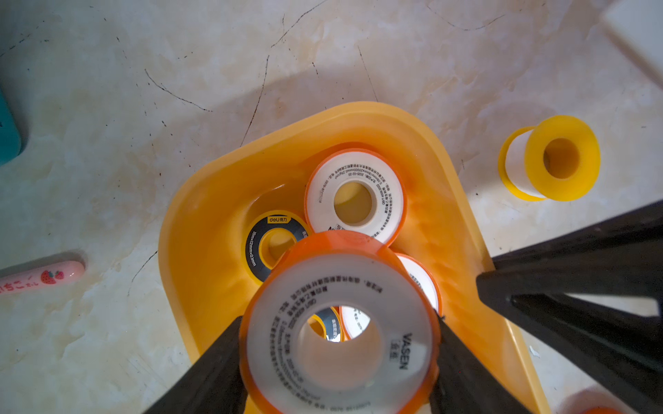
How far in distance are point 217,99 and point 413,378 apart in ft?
0.671

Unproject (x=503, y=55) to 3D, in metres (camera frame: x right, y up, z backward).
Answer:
(0.133, 0.105, -0.181)

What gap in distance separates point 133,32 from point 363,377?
26.8 cm

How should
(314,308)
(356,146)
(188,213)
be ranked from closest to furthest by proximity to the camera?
(314,308) → (188,213) → (356,146)

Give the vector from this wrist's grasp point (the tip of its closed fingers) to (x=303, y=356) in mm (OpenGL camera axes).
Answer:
(-11, -2, 13)

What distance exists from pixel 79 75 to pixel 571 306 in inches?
13.44

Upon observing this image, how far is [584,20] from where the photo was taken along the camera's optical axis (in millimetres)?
182

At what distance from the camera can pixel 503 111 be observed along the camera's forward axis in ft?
0.592

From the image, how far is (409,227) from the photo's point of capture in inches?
7.03

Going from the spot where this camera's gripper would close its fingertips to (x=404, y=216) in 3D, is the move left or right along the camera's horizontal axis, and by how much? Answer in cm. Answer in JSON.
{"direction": "right", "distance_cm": 4.7}

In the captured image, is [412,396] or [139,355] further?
[139,355]

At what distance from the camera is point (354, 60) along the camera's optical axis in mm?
182

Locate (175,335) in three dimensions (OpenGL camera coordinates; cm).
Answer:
(-12.4, -10.0, -18.1)

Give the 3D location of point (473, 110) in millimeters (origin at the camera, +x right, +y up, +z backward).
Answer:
(108, 64, -180)

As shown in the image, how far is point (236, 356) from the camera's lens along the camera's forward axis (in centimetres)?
8.0

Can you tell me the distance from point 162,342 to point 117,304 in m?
0.044

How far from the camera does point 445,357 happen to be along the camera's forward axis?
76mm

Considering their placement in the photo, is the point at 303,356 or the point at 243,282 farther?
the point at 243,282

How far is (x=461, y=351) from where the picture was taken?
0.238 feet

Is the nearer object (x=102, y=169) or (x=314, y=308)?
(x=314, y=308)

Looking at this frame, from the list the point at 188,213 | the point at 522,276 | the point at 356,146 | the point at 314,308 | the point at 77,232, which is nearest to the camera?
the point at 314,308

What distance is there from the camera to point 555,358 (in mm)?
179

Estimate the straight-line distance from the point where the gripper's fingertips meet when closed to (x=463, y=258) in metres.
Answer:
0.088

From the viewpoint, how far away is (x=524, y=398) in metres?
0.126

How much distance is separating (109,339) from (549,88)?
0.390m

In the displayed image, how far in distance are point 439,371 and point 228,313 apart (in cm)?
12.0

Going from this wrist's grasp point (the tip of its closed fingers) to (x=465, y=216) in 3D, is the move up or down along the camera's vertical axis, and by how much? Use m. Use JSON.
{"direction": "up", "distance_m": 0.041}
